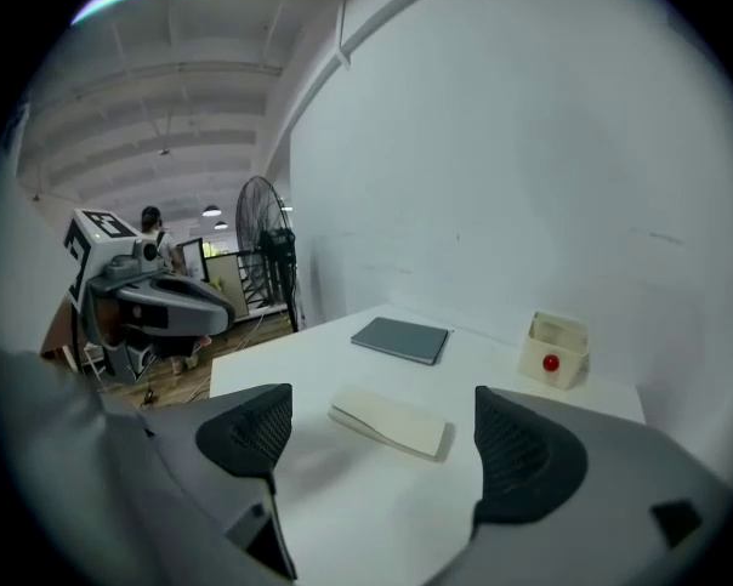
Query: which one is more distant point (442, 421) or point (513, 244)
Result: Point (513, 244) is further.
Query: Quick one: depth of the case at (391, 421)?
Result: Looks like 8.9 inches.
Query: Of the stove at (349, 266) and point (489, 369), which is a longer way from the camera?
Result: I can't see the stove here.
